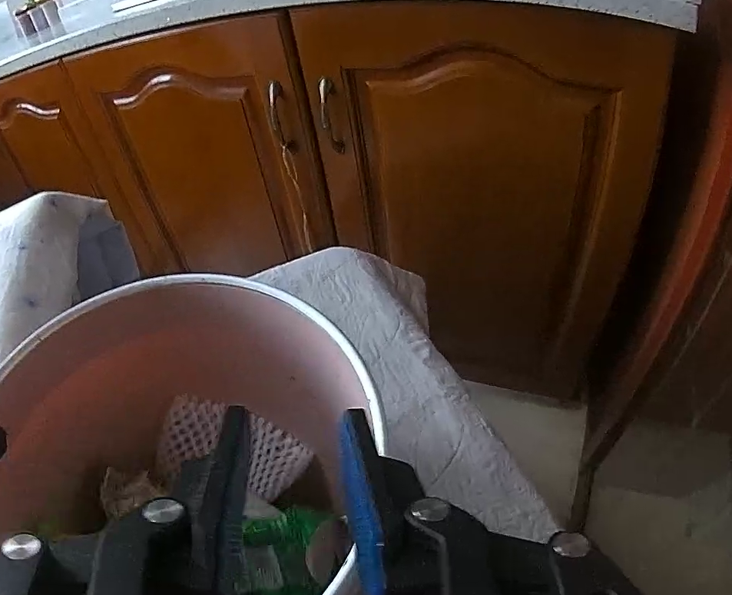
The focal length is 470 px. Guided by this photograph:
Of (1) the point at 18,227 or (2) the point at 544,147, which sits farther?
(2) the point at 544,147

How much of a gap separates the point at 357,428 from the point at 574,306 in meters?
0.667

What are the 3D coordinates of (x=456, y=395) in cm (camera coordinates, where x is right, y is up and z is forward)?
(8.9, -9.4, 44.8)

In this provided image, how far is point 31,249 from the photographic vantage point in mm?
328

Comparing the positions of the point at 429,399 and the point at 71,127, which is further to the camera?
the point at 71,127

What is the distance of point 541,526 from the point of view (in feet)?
1.146

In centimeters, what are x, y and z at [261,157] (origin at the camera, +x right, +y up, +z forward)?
(-15.3, 21.3, 68.2)

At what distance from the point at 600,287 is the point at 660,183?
0.606ft

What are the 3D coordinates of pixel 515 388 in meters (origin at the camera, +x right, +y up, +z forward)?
(0.299, -0.177, 0.898)

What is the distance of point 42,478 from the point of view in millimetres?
210

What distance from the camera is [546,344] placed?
2.556 ft

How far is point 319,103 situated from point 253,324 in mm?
436

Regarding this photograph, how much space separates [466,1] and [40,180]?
101.3cm

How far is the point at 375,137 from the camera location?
605 millimetres

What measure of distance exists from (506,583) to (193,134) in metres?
0.749

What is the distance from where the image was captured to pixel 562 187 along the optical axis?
0.561 m

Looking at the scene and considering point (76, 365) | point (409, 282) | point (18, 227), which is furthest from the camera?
point (409, 282)

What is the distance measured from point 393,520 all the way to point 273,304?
159 millimetres

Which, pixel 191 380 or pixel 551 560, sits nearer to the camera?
pixel 551 560

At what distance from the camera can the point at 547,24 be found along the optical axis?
0.418m

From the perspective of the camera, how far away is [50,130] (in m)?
0.777

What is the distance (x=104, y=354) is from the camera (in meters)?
0.241

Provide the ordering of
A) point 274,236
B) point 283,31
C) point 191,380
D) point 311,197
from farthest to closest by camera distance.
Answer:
point 274,236
point 311,197
point 283,31
point 191,380
